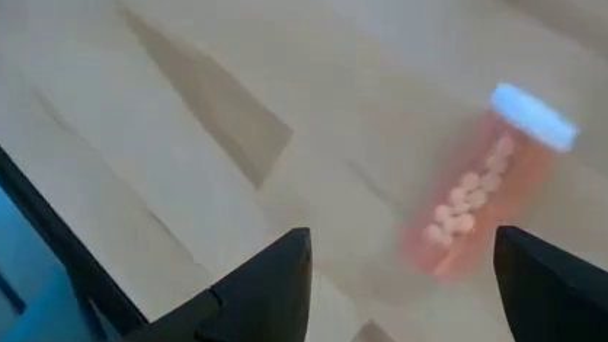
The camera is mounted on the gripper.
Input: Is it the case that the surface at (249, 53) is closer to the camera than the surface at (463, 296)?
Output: no
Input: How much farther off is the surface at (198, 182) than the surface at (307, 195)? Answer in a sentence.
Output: My estimate is 3.0 cm.
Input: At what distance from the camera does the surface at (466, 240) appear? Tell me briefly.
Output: Estimated at 16.0 cm.
